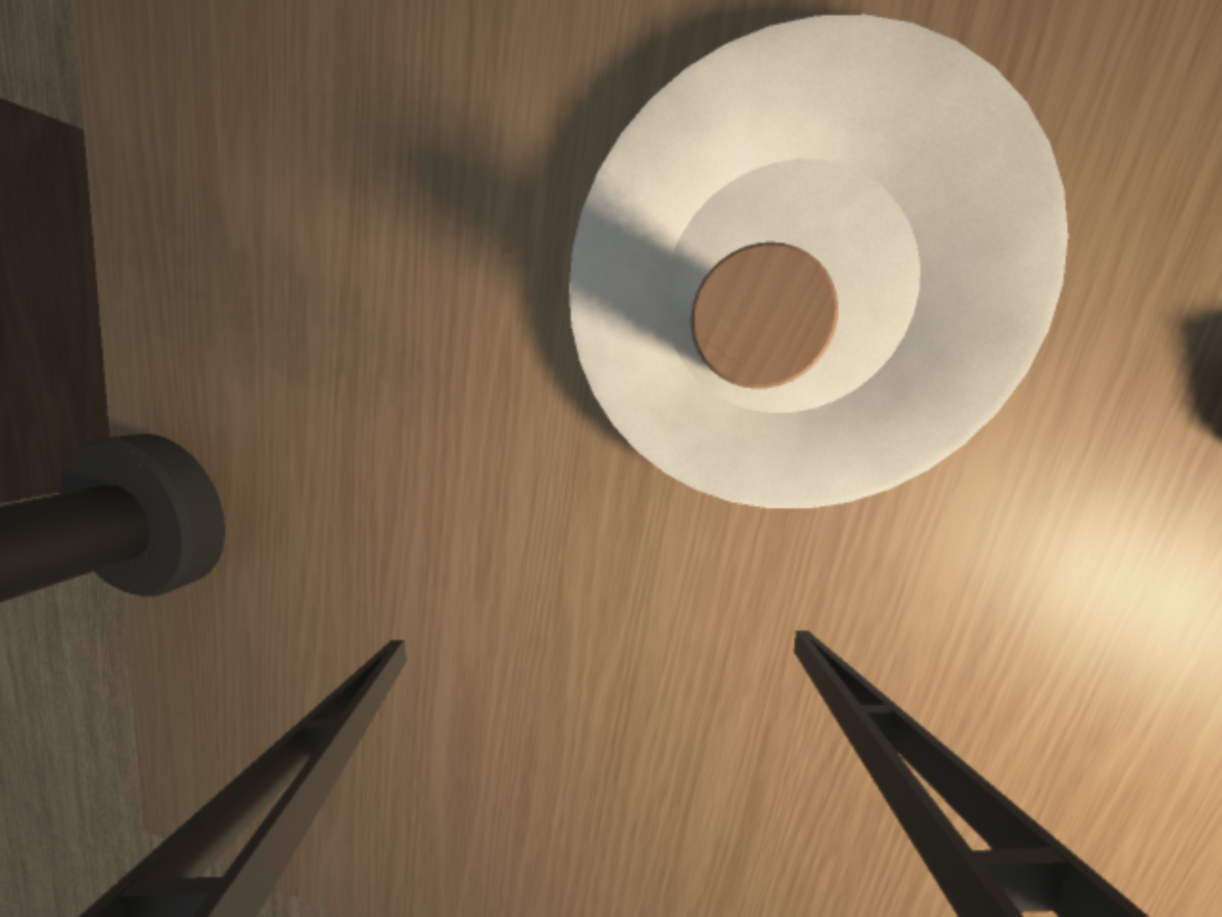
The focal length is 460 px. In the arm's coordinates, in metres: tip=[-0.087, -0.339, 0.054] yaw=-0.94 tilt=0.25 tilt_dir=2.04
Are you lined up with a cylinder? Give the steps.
Cylinder: pixel (764, 316)
Going straight down, the gripper lands at: (655, 512)
Error right in the image ~ 0.034 m
Error up in the image ~ 0.074 m
Image right, in the arm's axes = (cos(yaw), sin(yaw)) = (cos(-0.94), sin(-0.94)) = (0.590, -0.808)
Image up, in the arm's axes = (-sin(yaw), cos(yaw)) = (0.808, 0.590)
Move = error right * image right + error up * image up = 0.034 * (0.590, -0.808) + 0.074 * (0.808, 0.590) = (0.080, 0.016) m
Goal = tip + move = (-0.087, -0.339) + (0.080, 0.016) = (-0.007, -0.323) m
Distance to move = sqrt(0.080**2 + 0.016**2) = 0.082 m
Lined up (within 0.02 m)? 0.082 >= 0.02, so no
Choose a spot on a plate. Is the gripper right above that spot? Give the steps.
Plate: pixel (850, 188)
Going straight down, the gripper lands at: (655, 512)
Error right in the image ~ 0.068 m
Error up in the image ~ 0.124 m
Image right, in the arm's axes = (cos(yaw), sin(yaw)) = (cos(-0.94), sin(-0.94)) = (0.590, -0.808)
Image up, in the arm's axes = (-sin(yaw), cos(yaw)) = (0.808, 0.590)
Move = error right * image right + error up * image up = 0.068 * (0.590, -0.808) + 0.124 * (0.808, 0.590) = (0.140, 0.018) m
Goal = tip + move = (-0.087, -0.339) + (0.140, 0.018) = (0.053, -0.321) m
Distance to move = sqrt(0.140**2 + 0.018**2) = 0.141 m
Lined up (within 0.02 m)? 0.141 >= 0.02, so no
